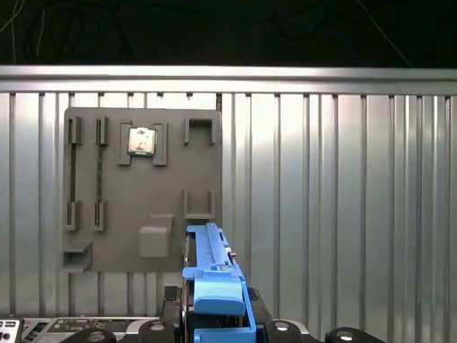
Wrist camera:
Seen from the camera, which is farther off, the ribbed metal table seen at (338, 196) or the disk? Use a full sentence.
When the ribbed metal table and the disk are compared by camera distance, the farther is the ribbed metal table.
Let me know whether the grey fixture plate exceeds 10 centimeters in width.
yes
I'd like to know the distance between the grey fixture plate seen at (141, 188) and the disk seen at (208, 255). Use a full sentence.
The segment joining the grey fixture plate and the disk has a length of 30.7 centimeters.
